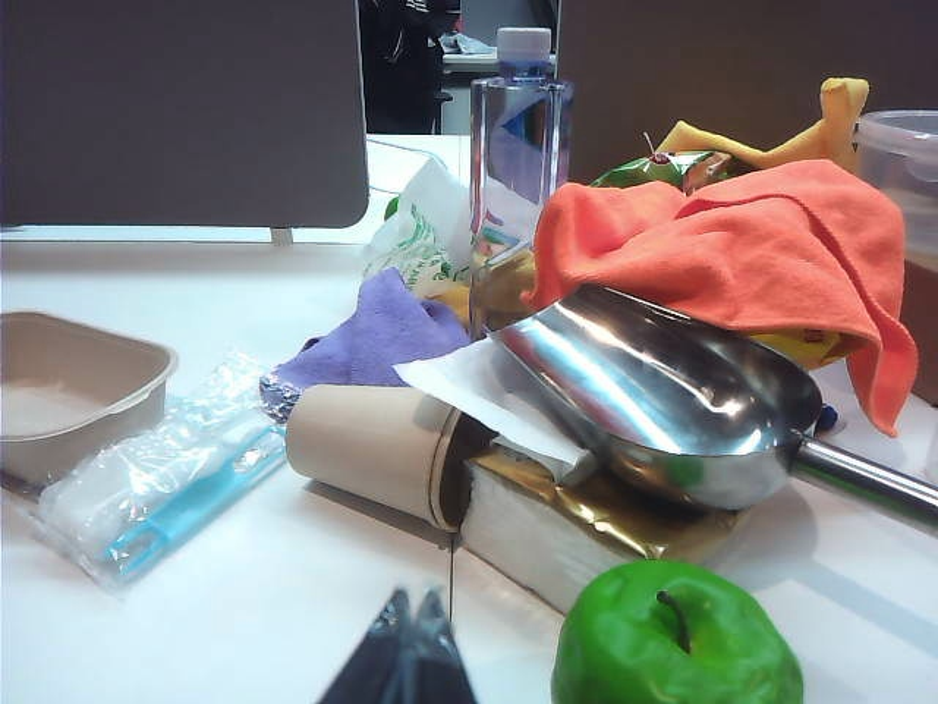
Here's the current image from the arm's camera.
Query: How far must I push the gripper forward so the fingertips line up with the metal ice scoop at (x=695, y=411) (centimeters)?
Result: About 19.7 centimeters.
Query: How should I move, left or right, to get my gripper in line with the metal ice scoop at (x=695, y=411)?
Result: Right.
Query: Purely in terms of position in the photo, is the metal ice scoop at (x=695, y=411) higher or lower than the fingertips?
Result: Higher.
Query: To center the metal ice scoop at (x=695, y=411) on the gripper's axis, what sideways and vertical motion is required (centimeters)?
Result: Right: 10.8 centimeters, down: 9.6 centimeters.
